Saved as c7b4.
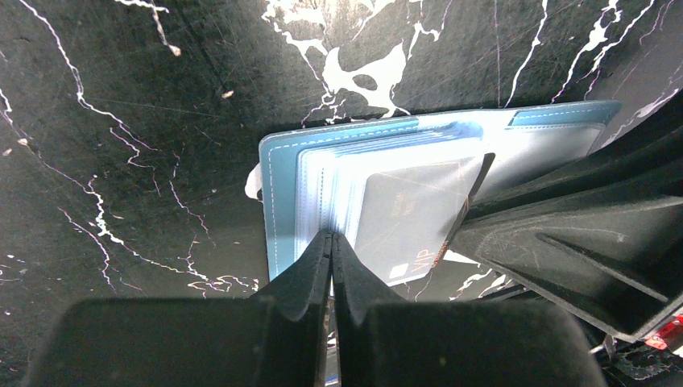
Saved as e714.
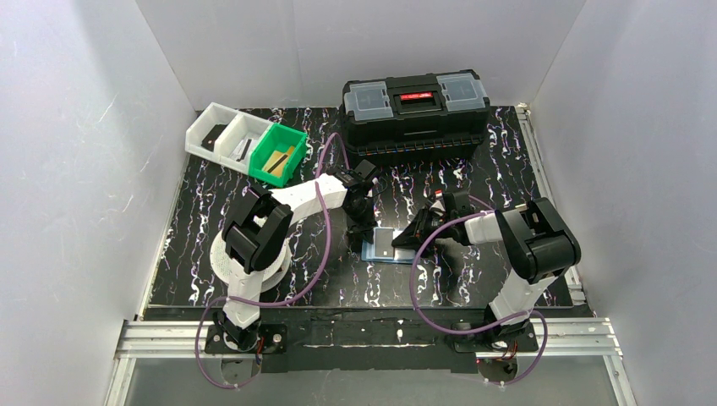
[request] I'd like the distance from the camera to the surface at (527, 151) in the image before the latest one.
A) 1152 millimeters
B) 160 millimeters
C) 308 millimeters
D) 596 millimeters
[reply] B)
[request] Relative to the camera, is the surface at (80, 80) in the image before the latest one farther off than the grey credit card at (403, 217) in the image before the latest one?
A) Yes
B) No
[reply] B)
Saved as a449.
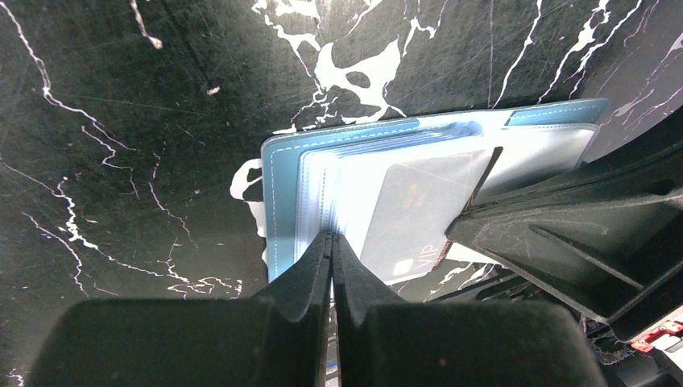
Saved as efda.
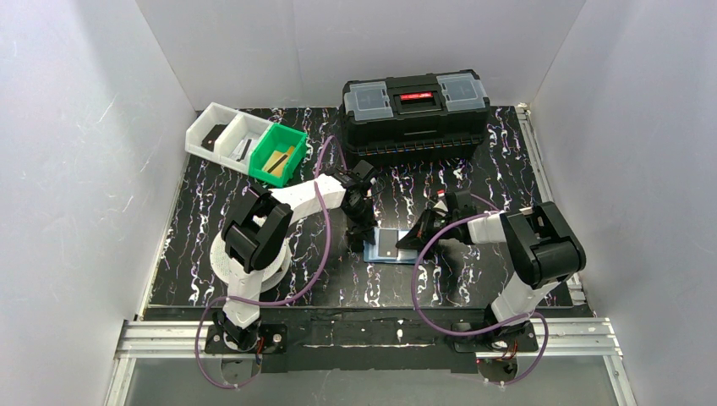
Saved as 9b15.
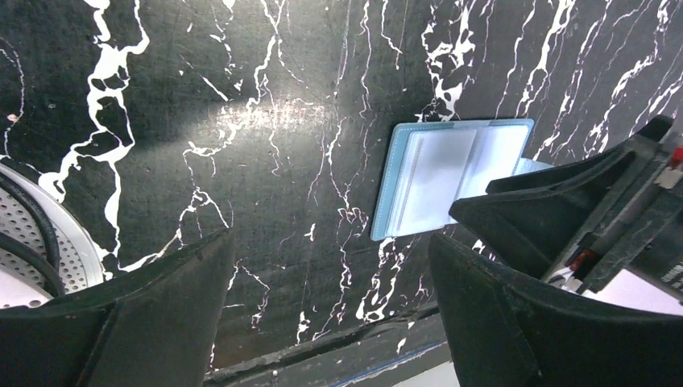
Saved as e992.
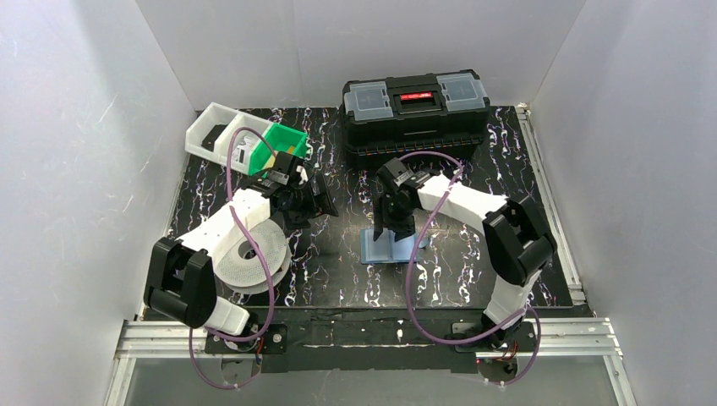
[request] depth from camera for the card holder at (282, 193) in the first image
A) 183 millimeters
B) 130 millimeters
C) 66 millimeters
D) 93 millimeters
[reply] B)
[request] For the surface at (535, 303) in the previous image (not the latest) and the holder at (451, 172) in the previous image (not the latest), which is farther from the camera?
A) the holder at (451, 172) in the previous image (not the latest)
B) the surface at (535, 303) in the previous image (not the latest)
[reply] A)
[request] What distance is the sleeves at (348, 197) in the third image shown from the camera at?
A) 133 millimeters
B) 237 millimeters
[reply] A)
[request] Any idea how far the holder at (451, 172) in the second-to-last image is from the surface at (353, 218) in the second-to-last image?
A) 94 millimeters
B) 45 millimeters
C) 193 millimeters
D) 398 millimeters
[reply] A)
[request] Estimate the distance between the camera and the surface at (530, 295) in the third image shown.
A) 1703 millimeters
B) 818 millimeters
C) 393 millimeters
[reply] C)
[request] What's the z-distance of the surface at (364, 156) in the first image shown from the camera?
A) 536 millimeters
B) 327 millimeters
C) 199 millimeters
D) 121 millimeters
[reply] D)
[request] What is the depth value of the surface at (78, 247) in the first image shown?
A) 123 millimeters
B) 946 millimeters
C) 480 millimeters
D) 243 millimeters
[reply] A)
